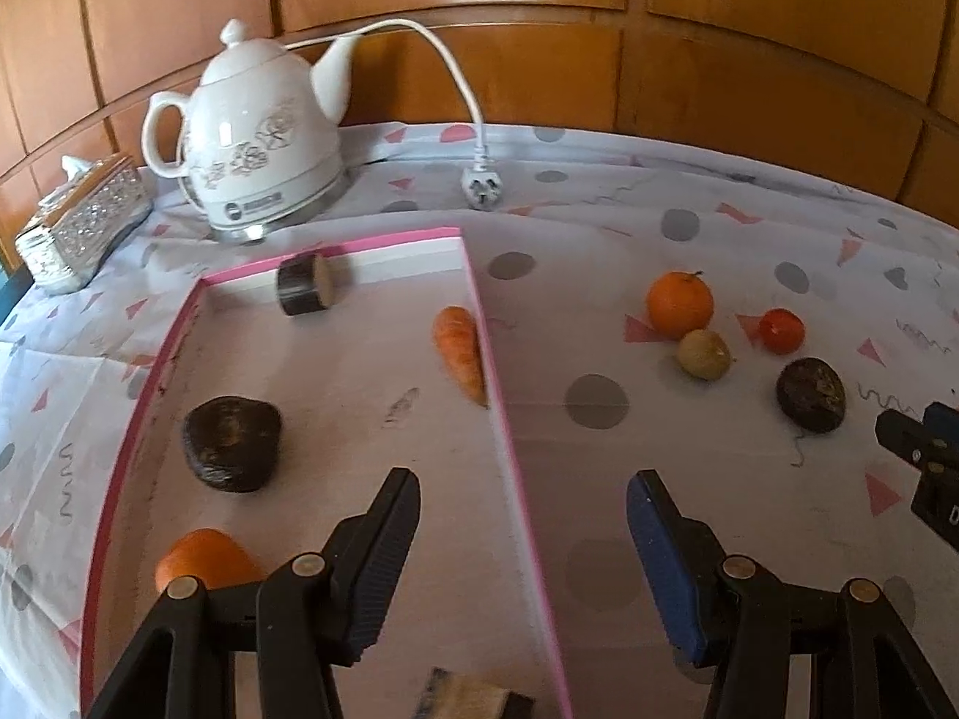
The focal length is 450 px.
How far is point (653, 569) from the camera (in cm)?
8.9
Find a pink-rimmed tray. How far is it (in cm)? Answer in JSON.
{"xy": [360, 388], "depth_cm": 21.0}
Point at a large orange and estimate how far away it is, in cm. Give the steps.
Location: (678, 299)
Edges: (665, 273), (691, 330)
Size in pixels = sqrt((691 - 665)^2 + (330 - 273)^2) = 63 px
Physical size: about 3.4 cm
Depth = focal length * physical size / size in pixels = 450 * 3.4 / 63 = 24.3 cm
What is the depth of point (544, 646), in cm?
11.8
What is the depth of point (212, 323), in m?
0.243
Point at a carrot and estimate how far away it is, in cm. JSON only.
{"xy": [453, 328], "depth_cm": 21.4}
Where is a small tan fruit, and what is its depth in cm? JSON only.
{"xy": [702, 351], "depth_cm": 21.2}
